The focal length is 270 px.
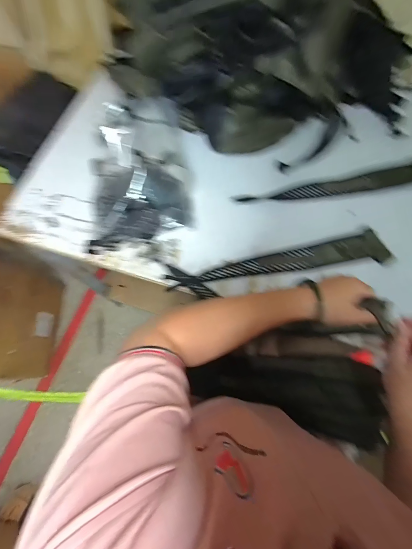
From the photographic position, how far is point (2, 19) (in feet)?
3.13

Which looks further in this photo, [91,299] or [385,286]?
[91,299]

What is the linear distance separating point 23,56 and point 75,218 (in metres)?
0.90

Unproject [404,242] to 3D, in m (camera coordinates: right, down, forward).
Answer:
(0.687, -0.109, 0.921)

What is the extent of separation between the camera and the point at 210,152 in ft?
2.25

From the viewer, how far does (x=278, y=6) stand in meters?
0.52

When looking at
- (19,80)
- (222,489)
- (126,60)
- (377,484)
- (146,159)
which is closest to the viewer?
(222,489)

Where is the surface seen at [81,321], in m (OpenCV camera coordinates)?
(-0.586, 0.220, 1.257)

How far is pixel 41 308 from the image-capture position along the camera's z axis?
1139mm

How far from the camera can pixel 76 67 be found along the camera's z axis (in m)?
1.05

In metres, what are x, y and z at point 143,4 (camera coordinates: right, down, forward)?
(-0.122, -0.525, 0.519)

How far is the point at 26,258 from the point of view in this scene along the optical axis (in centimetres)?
103.0

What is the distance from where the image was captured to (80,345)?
1237 mm

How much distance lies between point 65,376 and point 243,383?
98.2 cm

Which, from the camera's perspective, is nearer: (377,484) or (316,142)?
(377,484)

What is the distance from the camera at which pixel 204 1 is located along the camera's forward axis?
1.604 ft

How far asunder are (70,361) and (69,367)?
0.088ft

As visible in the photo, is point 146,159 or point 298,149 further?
point 298,149

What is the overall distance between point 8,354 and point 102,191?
802 mm

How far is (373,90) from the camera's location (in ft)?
2.18

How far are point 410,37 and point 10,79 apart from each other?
136.7cm

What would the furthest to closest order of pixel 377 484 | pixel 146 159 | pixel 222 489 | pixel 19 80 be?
pixel 19 80 > pixel 146 159 > pixel 377 484 > pixel 222 489

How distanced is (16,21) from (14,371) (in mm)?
1274
